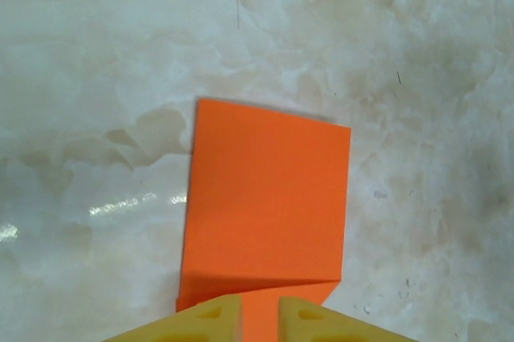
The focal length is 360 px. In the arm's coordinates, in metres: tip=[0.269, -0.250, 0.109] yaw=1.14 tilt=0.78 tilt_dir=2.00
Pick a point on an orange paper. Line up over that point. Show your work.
Orange paper: pixel (267, 197)
Where the gripper would land: (155, 270)
Gap right in the image ≈ 0.064 m
Gap up in the image ≈ 0.038 m
Image right, in the arm's axes = (cos(yaw), sin(yaw)) = (cos(1.14), sin(1.14)) = (0.418, 0.909)
Image up, in the arm's axes = (-sin(yaw), cos(yaw)) = (-0.909, 0.418)
Move = gap right × image right + gap up × image up = 0.064 × (0.418, 0.909) + 0.038 × (-0.909, 0.418) = (-0.008, 0.074) m
Goal = tip + move = (0.269, -0.250) + (-0.008, 0.074) = (0.261, -0.176) m
Length of the move = √((-0.008)² + 0.074²) = 0.074 m
Lined up to begin with (within 0.02 m)? 0.074 ≥ 0.02, so no
